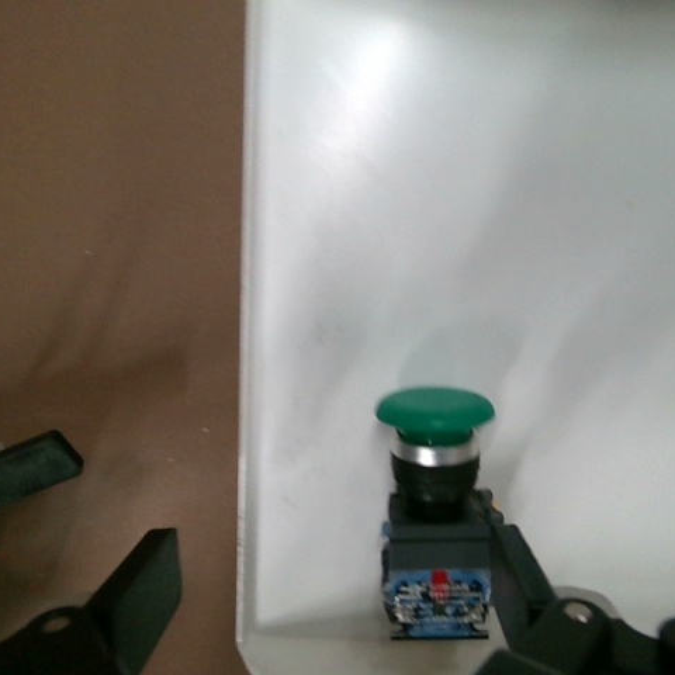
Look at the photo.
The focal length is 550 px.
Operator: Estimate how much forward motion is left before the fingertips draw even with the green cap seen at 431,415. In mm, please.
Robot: 15
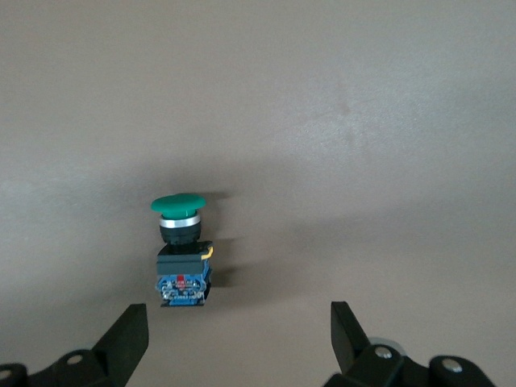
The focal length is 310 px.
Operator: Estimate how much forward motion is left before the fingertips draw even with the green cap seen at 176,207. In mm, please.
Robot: 59
